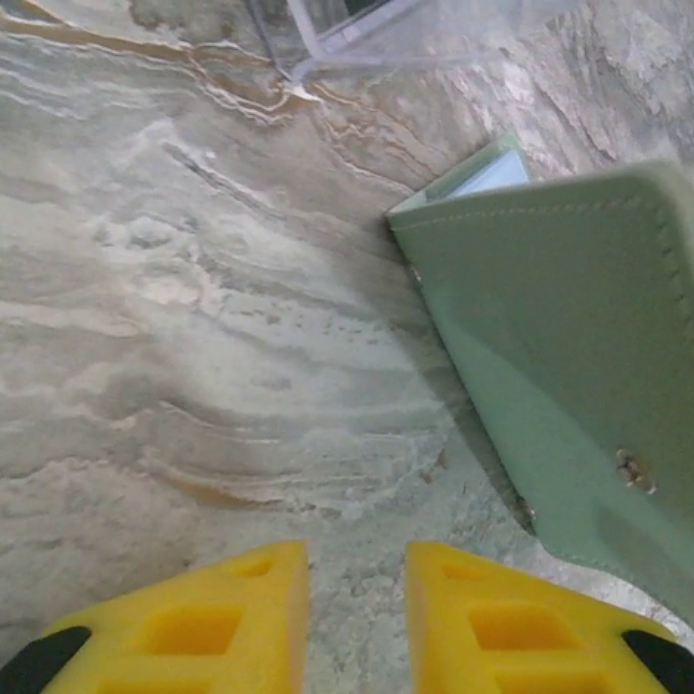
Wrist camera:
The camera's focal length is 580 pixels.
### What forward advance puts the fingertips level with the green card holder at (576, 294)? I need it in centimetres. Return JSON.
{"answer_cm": 1.9}

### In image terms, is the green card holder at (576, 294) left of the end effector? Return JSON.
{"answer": false}

